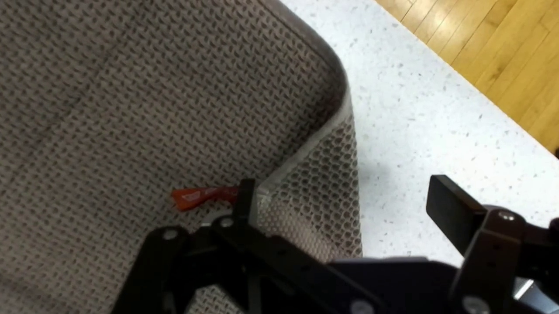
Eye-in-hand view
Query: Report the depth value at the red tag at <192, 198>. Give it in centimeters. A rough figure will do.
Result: 17
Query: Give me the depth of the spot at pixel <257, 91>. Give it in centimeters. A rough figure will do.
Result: 17
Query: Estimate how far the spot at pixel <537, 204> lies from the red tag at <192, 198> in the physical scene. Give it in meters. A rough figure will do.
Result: 0.22
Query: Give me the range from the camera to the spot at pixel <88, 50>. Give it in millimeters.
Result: 151
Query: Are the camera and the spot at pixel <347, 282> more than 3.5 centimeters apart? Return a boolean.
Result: True
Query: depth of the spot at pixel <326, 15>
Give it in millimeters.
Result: 167
